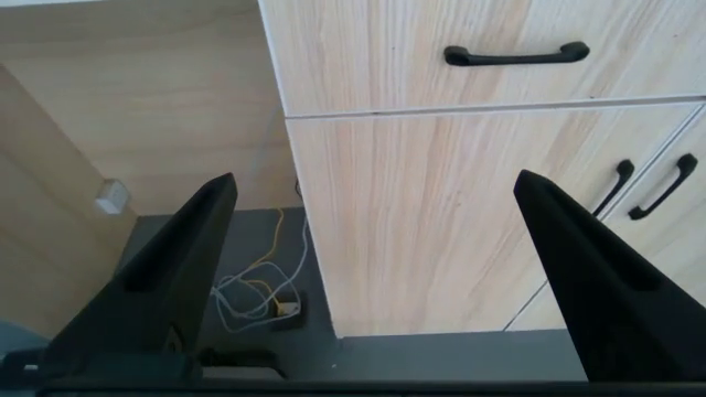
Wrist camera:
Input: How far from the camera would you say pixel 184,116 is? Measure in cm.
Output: 102.7 centimetres
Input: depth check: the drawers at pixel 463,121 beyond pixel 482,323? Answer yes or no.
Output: no
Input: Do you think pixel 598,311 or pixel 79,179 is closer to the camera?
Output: pixel 598,311
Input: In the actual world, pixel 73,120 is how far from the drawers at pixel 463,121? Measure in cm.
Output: 110.0 centimetres
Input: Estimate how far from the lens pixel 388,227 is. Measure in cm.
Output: 58.2 centimetres
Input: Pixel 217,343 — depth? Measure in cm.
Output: 112.4 centimetres
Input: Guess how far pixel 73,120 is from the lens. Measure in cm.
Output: 101.9 centimetres
